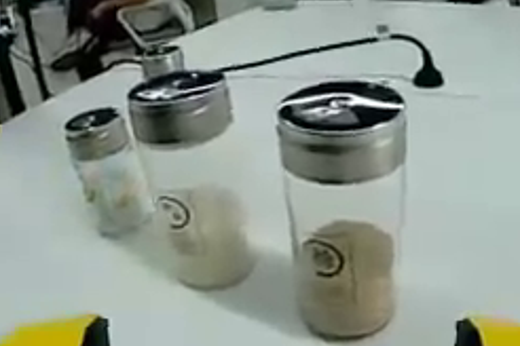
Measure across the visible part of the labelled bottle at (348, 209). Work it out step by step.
Physical span ≈ 4.9 cm
Opposite edges: (288, 209), (402, 209)
Apparent span = 402 - 288 = 114 px
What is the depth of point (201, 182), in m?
0.224
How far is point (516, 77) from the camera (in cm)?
51.2
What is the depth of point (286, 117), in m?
0.176
